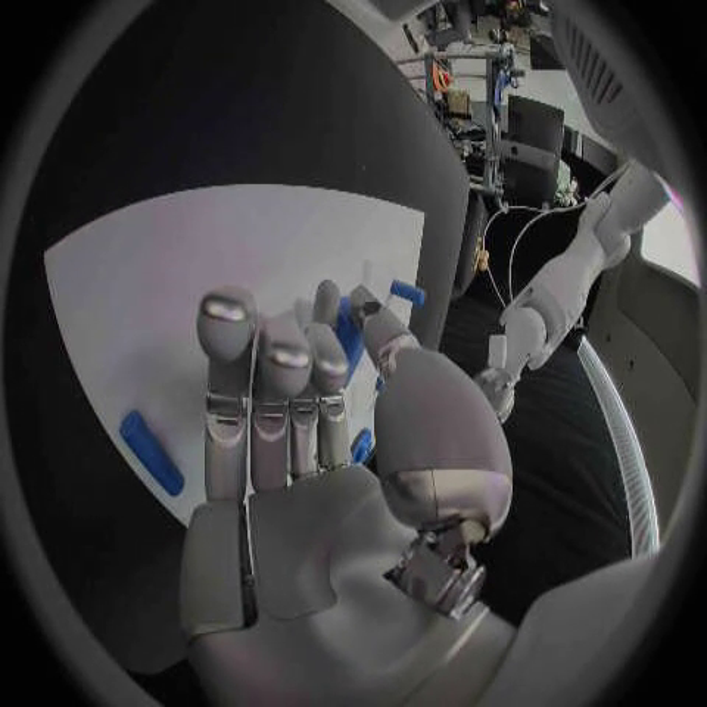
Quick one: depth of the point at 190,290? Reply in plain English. The camera is 8.1 cm from the point at 190,290.
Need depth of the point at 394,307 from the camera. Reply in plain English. Looks like 25.5 cm.
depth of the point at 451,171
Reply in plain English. Around 30.8 cm.
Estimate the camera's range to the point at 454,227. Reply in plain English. 42.5 cm or so.
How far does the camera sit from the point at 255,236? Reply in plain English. Roughly 9.9 cm from the viewpoint.
